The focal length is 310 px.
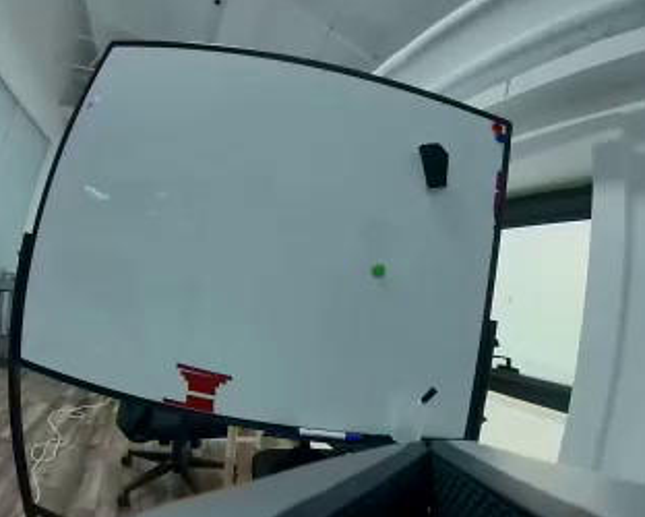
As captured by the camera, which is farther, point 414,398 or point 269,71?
point 269,71

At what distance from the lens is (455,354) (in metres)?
0.684

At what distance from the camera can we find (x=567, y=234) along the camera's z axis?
105.6 centimetres

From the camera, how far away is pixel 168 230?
740mm

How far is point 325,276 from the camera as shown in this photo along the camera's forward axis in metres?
0.716

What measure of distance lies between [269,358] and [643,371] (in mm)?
961

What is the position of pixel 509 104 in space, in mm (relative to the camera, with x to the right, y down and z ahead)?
(639, -579, 931)

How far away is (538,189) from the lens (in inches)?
43.44

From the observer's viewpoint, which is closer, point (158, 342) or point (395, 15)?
point (158, 342)

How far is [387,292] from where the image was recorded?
27.86 inches

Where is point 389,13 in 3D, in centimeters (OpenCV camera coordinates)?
(37.1, -175.2, 189.4)

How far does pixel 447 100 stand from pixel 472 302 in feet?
1.840

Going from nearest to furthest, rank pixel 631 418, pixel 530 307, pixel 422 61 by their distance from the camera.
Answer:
pixel 631 418
pixel 422 61
pixel 530 307

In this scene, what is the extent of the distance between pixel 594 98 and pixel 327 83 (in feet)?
2.754

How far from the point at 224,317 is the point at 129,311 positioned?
23.9 cm

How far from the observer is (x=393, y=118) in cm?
76.0

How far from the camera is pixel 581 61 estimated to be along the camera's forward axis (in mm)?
642

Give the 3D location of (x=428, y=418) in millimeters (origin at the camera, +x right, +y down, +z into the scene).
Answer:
(242, 392, 667)

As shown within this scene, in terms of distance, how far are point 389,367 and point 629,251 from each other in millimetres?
753

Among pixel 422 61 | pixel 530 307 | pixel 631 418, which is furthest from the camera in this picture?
pixel 530 307

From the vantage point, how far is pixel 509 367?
49.79 inches

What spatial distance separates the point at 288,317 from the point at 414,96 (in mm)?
653

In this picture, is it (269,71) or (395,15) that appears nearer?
(269,71)
